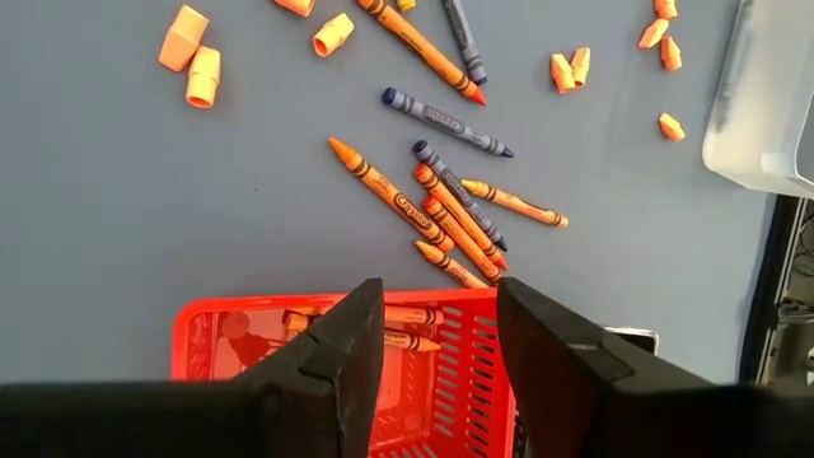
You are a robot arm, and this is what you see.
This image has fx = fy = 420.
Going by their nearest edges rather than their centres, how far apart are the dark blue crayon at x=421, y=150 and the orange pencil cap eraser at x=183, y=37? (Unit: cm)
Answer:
10.8
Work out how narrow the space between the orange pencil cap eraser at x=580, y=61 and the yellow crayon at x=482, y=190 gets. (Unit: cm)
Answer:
8.1
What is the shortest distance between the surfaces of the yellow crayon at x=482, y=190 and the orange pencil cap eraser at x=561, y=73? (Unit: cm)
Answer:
7.3
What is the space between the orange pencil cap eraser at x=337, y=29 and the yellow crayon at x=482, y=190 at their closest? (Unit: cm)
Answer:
9.8
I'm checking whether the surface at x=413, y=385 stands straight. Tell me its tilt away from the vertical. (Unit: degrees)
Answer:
86
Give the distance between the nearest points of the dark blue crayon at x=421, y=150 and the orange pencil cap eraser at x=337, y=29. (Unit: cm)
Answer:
6.1
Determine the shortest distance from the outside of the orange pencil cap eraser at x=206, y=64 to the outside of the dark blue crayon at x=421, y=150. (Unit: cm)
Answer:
9.8
